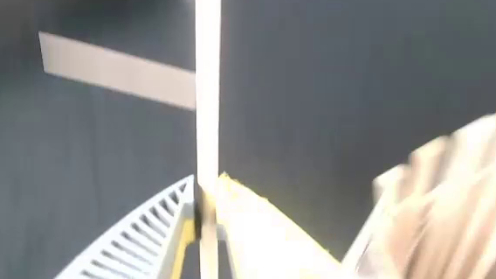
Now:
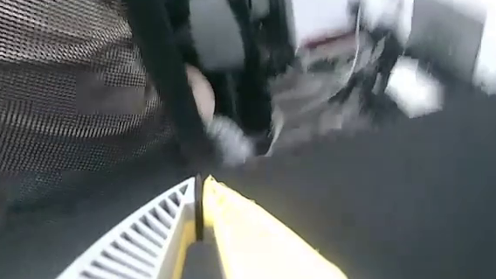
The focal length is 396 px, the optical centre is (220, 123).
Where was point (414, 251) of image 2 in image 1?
[279, 30]
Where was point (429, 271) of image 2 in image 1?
[283, 37]
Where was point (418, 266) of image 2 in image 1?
[280, 35]
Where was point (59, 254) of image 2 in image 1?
[115, 45]
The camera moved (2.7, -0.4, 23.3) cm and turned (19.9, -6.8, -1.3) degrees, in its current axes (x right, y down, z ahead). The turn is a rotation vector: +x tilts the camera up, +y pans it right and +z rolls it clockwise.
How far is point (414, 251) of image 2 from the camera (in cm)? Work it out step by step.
Same point in image 1: (279, 30)
Lens distortion: small
With the camera's turn undone = (279, 30) rotated by (-19.9, 6.8, 1.3) degrees = (327, 171)
Disparity in x = 327 − 414 = -87 px
Pixels from centre = 327 − 220 = 107 px
Depth = (focal length × move right − pixels from centre × move ahead) / disparity = (396 × 2.7 − 107 × 23.3) / (-87) = (1069.2 − 2493.1) / (-87) = -1423.9 / (-87) = 16.4 cm
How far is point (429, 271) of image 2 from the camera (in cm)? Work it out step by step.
Same point in image 1: (283, 37)
Lens distortion: small
With the camera's turn undone = (283, 37) rotated by (-19.9, 6.8, 1.3) degrees = (332, 178)
Disparity in x = 332 − 429 = -97 px
Pixels from centre = 332 − 220 = 112 px
Depth = (focal length × move right − pixels from centre × move ahead) / disparity = (396 × 2.7 − 112 × 23.3) / (-97) = (1069.2 − 2609.6) / (-97) = -1540.4 / (-97) = 15.9 cm
